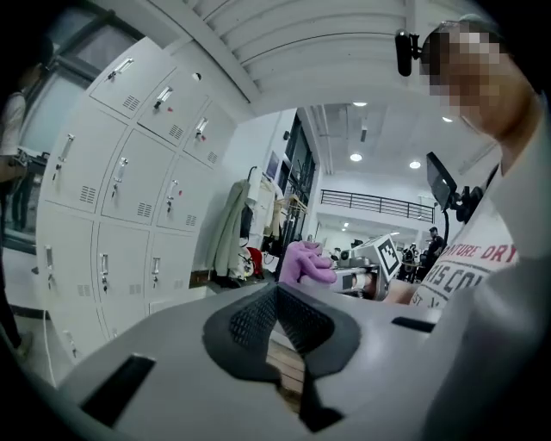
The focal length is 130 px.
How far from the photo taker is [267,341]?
0.084 meters

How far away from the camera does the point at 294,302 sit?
0.274 feet

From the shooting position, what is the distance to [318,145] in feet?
15.422

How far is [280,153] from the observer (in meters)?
2.414

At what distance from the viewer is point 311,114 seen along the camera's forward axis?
344.2 centimetres

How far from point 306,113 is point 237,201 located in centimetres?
387.0

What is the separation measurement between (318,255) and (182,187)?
0.829m

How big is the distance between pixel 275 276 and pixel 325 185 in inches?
225.54

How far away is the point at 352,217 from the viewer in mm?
5814

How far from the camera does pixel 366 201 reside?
566.8cm

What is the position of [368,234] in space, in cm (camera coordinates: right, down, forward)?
(472.6, 74.4, 588.2)

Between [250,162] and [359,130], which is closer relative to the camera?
[250,162]

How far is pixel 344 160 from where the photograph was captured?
5516mm

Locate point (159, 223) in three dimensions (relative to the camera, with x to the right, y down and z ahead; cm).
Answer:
(-64.8, 1.8, 58.2)

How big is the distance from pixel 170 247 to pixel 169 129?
2.236 feet

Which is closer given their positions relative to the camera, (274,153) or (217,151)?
(217,151)

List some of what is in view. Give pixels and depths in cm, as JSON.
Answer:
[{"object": "cloth", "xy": [303, 261], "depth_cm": 14.9}]

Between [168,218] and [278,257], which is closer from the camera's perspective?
[168,218]
